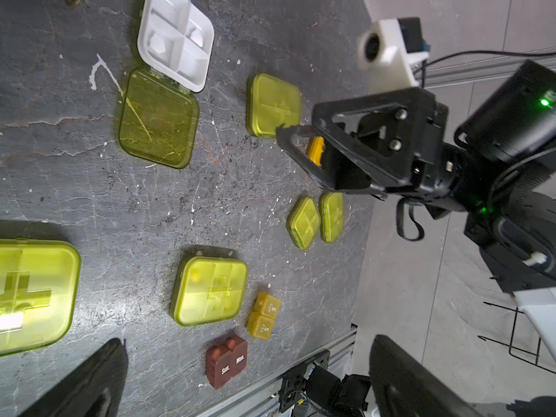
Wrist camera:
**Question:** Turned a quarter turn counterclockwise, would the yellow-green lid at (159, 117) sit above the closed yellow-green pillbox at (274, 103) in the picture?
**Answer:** no

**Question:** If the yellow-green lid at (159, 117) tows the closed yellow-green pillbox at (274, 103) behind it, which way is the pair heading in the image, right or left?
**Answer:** left

